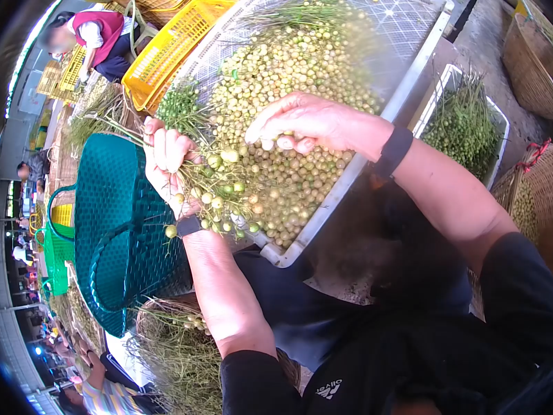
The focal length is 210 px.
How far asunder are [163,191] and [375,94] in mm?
408

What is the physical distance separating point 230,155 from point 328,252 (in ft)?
1.538

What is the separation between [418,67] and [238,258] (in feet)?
1.672

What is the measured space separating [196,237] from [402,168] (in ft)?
0.880

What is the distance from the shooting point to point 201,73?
0.510 meters

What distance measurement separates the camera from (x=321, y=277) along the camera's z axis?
2.325ft

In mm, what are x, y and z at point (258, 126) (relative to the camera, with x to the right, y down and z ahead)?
(-23, -102, 255)

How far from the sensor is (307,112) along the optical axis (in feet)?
0.661

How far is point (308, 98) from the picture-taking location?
0.689ft

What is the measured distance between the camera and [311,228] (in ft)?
1.240

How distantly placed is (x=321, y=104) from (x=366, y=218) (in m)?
0.537

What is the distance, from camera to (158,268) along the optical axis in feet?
1.826

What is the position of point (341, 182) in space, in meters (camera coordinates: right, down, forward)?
(0.112, -0.043, 0.354)

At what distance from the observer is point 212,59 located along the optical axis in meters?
0.495

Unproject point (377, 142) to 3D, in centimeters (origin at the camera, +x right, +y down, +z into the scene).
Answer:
(10.4, -6.7, 19.4)

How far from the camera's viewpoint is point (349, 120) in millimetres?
196

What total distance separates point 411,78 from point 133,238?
0.688m

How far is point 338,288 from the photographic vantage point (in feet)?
2.228
